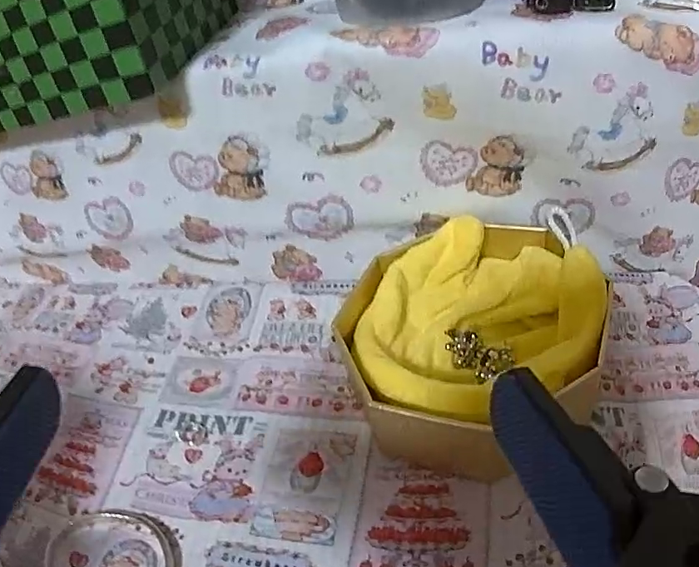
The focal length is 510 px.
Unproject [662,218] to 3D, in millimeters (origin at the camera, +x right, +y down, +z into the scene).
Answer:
(170, -29, 236)

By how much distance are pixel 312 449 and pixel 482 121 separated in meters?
0.165

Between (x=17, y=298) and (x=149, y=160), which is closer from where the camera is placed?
(x=149, y=160)

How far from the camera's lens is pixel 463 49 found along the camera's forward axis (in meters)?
0.196

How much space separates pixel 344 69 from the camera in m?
0.212

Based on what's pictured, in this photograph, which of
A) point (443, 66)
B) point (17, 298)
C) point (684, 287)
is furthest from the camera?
point (17, 298)

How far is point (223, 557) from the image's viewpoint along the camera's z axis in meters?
0.184

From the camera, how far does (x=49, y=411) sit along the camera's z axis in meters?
0.094

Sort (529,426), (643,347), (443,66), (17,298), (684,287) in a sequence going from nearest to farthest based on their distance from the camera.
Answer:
(529,426)
(443,66)
(643,347)
(684,287)
(17,298)

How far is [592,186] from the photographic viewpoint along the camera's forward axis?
230 millimetres

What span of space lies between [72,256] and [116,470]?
16.6cm

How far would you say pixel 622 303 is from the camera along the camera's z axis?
0.253 m

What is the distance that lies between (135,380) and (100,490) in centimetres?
7.1

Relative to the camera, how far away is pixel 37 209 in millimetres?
288

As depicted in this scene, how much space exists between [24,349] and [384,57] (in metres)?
0.285

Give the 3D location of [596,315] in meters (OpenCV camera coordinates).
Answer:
(0.100, 0.015, 0.190)

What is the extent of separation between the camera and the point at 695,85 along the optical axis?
18.4cm

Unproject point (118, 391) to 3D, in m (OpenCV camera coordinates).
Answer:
(-0.126, 0.063, 0.260)

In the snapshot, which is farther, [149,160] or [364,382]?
[149,160]

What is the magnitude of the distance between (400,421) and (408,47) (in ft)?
0.497

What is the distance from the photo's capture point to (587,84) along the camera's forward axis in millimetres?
194

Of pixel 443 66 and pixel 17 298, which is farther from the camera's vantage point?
pixel 17 298

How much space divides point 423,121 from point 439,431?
5.35 inches
